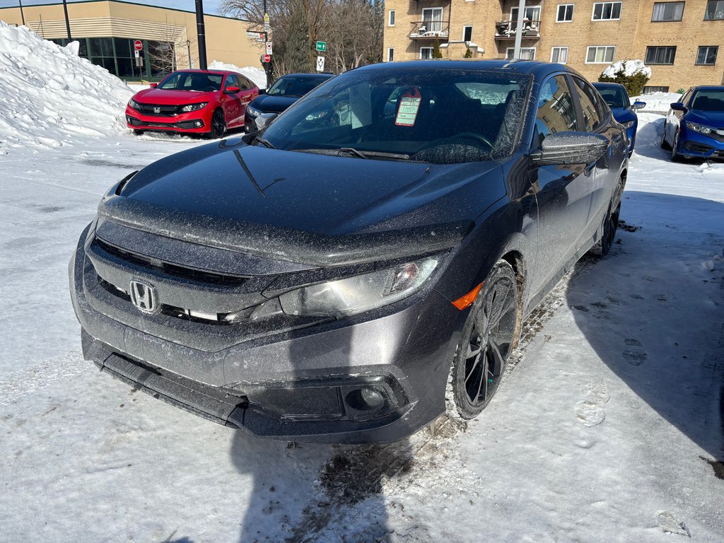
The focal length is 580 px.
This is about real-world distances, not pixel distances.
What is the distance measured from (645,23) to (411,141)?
42.2m

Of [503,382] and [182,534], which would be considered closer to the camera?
[182,534]

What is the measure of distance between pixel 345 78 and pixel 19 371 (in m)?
2.58

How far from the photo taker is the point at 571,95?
152 inches

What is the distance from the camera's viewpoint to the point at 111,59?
46719mm

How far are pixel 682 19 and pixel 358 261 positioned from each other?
142 feet

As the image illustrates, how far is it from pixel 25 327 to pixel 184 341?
1.85 metres

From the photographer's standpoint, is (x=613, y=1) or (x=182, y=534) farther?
(x=613, y=1)

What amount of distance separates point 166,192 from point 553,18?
4287 cm

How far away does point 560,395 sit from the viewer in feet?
9.59

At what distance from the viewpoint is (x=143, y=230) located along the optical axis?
7.54 feet

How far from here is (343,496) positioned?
2207mm

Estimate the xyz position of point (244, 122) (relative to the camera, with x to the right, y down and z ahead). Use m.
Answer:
(-2.68, -3.40, 13.16)

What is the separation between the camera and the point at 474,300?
2305 millimetres

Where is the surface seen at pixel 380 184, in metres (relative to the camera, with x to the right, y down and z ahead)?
(0.08, -0.37, 2.46)

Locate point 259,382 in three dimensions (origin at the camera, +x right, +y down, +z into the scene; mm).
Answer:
(-362, 389, 2025)

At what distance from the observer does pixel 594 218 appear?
4.18 meters

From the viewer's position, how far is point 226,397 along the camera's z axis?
2.15 m

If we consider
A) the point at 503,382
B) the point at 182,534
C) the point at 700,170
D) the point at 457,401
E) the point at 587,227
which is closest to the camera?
the point at 182,534

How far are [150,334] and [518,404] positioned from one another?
5.76 ft

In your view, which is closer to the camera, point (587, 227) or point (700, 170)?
point (587, 227)

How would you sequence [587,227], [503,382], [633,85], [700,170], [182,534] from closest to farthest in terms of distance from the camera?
[182,534] < [503,382] < [587,227] < [700,170] < [633,85]

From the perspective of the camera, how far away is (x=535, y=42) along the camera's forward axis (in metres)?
40.3
